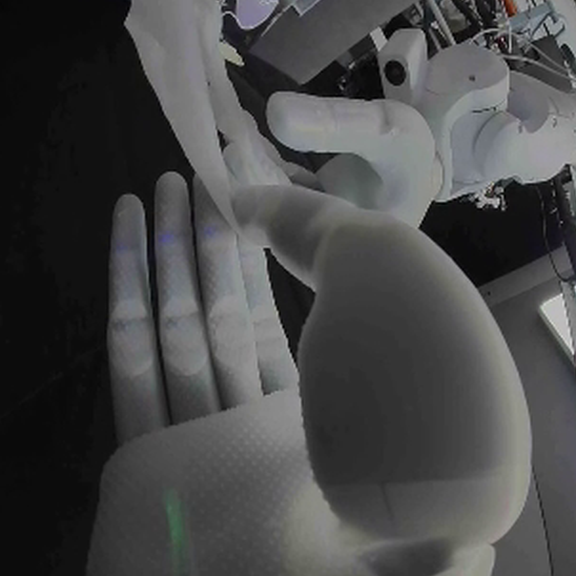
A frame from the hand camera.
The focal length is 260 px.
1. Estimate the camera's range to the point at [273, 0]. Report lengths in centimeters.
I'd say 31.7 centimeters.
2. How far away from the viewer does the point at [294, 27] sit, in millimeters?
It's 431 millimeters away.
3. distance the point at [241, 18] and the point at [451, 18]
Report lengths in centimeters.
Straight line: 144.8 centimeters.
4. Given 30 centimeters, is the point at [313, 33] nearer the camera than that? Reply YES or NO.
NO
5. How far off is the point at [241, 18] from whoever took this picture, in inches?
The depth is 12.6 inches.
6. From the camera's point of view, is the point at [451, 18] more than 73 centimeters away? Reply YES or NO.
YES
